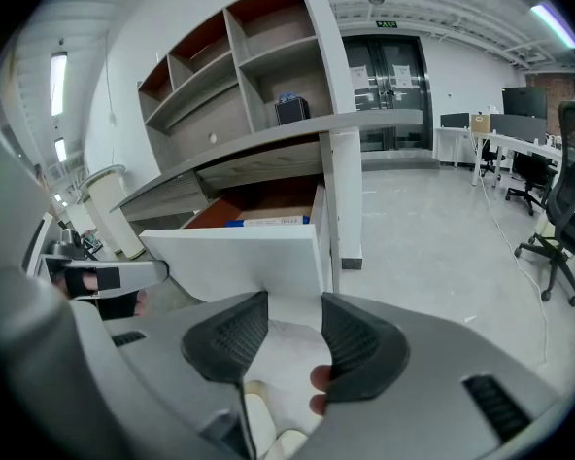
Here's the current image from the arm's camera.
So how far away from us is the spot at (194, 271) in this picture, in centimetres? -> about 13.3 cm
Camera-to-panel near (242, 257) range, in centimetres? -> about 10.2 cm
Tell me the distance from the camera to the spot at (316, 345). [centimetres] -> about 51.0 cm
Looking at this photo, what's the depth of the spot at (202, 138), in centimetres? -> about 59.1 cm
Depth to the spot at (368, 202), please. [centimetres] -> about 140.9 cm
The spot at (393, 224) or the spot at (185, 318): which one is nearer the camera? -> the spot at (185, 318)
